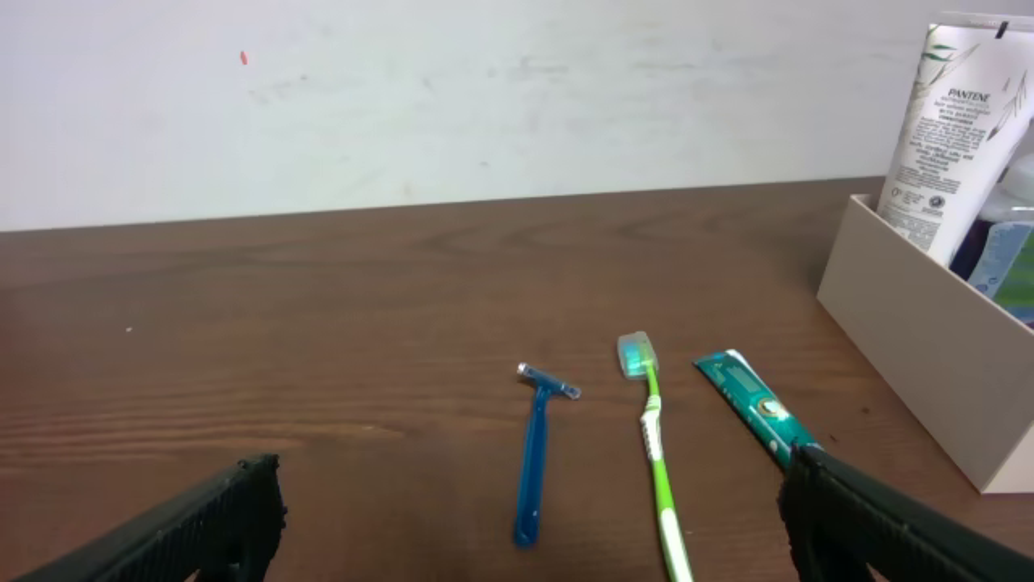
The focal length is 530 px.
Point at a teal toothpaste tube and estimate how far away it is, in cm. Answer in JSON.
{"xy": [773, 425], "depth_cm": 30.0}
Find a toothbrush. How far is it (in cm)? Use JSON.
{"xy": [637, 356], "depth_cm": 35.8}
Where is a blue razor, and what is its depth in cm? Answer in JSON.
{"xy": [551, 387], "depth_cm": 34.9}
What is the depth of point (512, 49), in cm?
52.5
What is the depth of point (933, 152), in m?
0.32
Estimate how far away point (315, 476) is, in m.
0.30
